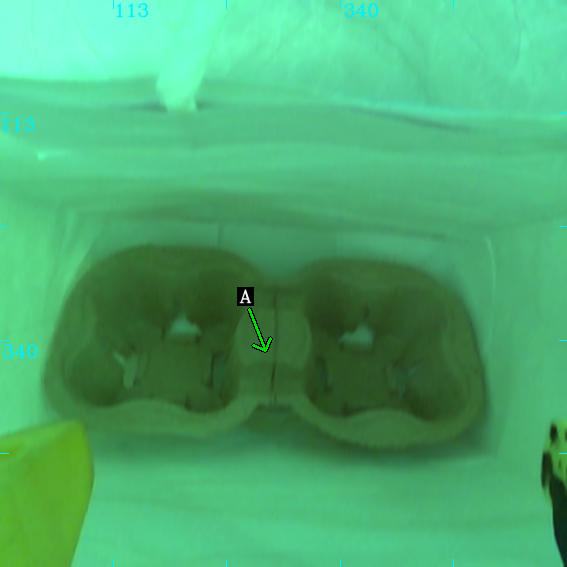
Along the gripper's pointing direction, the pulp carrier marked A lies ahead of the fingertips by 16 centimetres.
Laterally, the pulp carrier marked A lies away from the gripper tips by 2 centimetres left.
